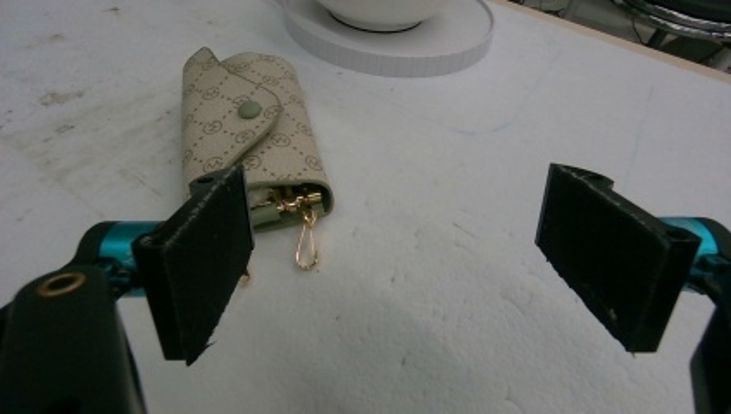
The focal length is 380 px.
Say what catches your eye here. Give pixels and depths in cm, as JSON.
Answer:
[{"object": "gold clasp", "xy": [306, 247], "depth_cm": 16.0}, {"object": "pouch", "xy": [250, 130], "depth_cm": 15.9}]

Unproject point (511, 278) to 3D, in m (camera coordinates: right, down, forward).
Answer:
(0.062, 0.031, 0.159)

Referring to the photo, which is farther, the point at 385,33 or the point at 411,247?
the point at 385,33

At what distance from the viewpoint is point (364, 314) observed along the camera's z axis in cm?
14.3

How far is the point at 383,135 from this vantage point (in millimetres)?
214

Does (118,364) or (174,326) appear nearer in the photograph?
(118,364)

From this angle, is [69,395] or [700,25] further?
[700,25]

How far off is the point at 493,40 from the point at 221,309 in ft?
0.997

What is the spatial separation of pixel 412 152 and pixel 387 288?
0.278 feet

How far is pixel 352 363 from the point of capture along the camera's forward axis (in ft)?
0.433

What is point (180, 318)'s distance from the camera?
2.77 inches

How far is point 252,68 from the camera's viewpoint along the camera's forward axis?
19.7 centimetres

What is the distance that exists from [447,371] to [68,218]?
168 millimetres

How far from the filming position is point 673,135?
0.783 feet

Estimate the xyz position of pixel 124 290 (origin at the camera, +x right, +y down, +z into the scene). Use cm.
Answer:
(-4.7, 1.6, 7.3)

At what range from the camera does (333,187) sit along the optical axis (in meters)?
0.184

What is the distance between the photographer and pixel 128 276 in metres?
0.074

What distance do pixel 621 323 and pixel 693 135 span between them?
0.238m
